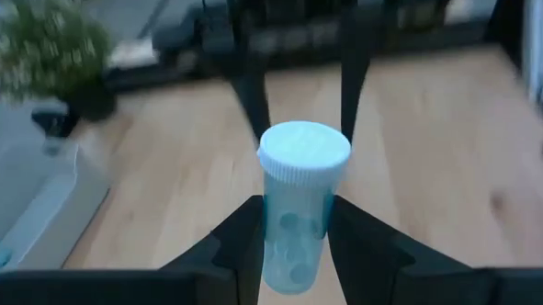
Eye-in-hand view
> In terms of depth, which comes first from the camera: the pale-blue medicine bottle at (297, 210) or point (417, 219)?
pale-blue medicine bottle at (297, 210)
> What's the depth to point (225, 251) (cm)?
6.5
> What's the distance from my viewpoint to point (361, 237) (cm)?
7.3
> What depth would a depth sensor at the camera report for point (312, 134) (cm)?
9.1
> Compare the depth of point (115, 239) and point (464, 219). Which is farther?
point (115, 239)
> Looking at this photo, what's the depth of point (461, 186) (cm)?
32.3
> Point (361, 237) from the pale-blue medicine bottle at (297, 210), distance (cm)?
2.1
